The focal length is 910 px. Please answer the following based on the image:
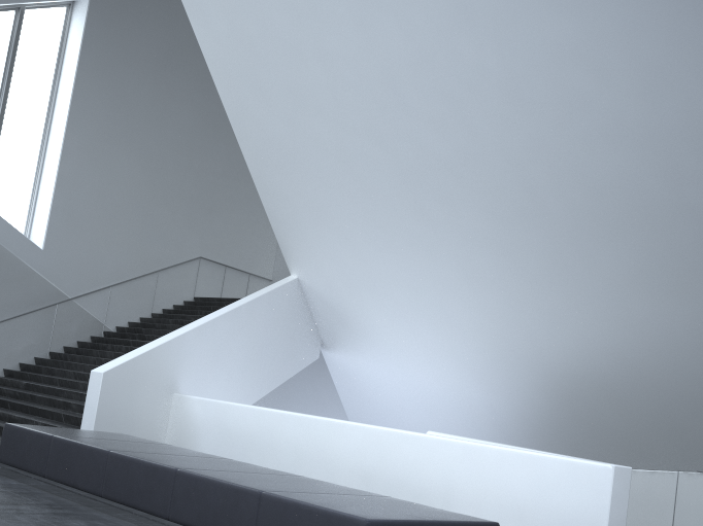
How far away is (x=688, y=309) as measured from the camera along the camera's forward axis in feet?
34.2

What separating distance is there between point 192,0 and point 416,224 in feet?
16.1

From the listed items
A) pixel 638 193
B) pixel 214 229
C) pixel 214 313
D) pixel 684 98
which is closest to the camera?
pixel 684 98

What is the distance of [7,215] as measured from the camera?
2030 cm

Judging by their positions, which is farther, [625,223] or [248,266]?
[248,266]

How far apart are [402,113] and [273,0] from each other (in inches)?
95.4

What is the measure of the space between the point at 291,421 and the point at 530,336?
3.74m

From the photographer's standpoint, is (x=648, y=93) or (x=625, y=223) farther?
(x=625, y=223)

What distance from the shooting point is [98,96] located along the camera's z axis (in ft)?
70.8

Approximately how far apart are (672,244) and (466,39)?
126 inches

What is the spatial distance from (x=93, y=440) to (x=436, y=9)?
597 centimetres

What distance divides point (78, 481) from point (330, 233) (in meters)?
8.10

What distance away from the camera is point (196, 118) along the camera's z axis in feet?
80.5

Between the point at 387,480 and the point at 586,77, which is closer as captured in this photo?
the point at 586,77

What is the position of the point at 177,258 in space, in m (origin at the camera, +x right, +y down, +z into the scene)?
(-4.55, -0.10, 24.14)

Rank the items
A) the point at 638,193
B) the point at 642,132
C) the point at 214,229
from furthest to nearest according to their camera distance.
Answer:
the point at 214,229, the point at 638,193, the point at 642,132

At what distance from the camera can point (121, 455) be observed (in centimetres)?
834

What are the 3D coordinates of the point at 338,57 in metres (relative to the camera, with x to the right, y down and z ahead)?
(-0.17, -2.75, 12.38)

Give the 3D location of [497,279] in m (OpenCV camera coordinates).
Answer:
(2.09, 0.24, 13.04)

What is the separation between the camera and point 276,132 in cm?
1512

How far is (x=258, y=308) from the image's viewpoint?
675 inches

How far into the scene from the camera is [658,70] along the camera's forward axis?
28.2 ft

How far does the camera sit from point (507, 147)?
10960 millimetres
